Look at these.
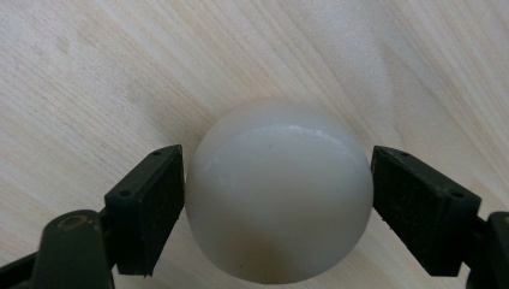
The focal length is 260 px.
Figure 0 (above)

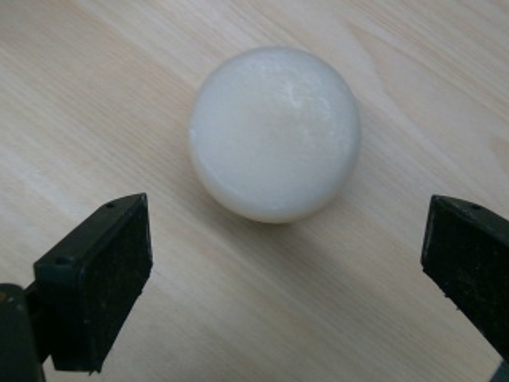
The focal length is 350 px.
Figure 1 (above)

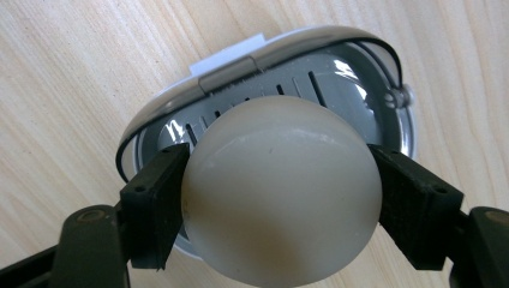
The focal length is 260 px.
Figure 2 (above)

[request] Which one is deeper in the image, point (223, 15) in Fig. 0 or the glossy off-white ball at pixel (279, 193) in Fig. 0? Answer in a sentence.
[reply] Point (223, 15) in Fig. 0 is more distant.
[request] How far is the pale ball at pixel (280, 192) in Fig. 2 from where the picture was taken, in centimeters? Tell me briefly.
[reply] Roughly 7.6 centimetres from the viewpoint.
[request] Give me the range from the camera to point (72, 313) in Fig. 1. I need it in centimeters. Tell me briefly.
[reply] About 6.3 centimetres.
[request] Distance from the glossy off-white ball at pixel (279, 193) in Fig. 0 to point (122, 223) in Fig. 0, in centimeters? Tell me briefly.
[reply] Approximately 4.1 centimetres.
